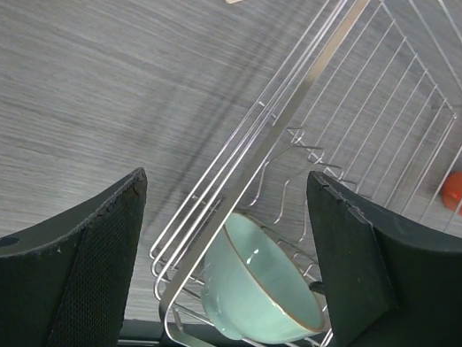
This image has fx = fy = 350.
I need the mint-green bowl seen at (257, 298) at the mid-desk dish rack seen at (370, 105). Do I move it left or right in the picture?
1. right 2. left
1
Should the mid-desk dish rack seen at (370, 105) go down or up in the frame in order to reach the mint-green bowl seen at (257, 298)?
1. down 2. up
1
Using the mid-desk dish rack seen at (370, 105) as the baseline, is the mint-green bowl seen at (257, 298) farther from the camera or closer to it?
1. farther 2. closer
2
